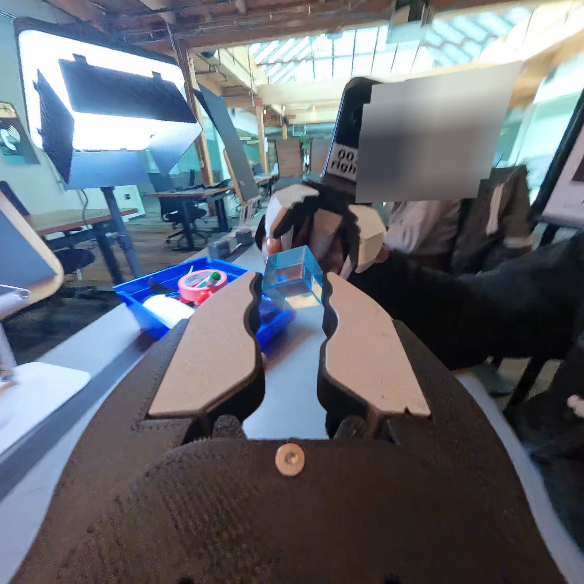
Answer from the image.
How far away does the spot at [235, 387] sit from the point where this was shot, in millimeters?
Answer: 68 millimeters.
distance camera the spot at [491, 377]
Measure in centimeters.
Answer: 43.7 centimeters.
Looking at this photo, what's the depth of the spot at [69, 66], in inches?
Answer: 12.6 inches.
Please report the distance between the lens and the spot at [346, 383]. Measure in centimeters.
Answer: 7.0 centimeters.
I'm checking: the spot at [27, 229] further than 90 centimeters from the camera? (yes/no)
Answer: No.
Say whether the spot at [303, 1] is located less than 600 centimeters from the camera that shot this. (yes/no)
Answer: Yes.
